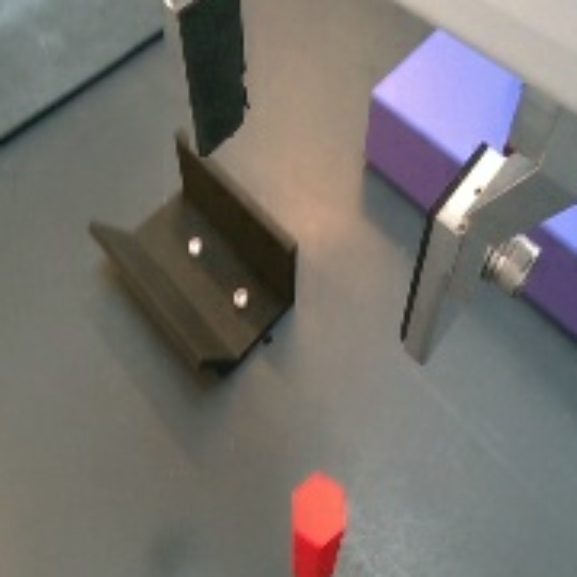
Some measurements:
<question>Which is closer: the spot at pixel (107, 75), the spot at pixel (508, 533)? Answer in JSON.</question>
<answer>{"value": "spot at pixel (508, 533)"}</answer>
<question>Measure the spot at pixel (360, 14) to the spot at pixel (242, 434), straight line. Give it in mm. Answer in JSON.</question>
<answer>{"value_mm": 363}</answer>
<question>How much depth separates the spot at pixel (245, 556) from the spot at pixel (360, 14), in mm? Answer in JSON.</question>
<answer>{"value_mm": 242}</answer>
<question>Estimate the camera's range to the spot at pixel (145, 370). Give it in mm. Answer in JSON.</question>
<answer>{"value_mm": 333}</answer>
<question>Is the spot at pixel (97, 450) more than 660 millimeters from where the picture was taken? Answer in JSON.</question>
<answer>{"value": false}</answer>
<question>What's the depth of the spot at pixel (242, 434) in this frame, in mm? Answer in JSON.</question>
<answer>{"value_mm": 313}</answer>
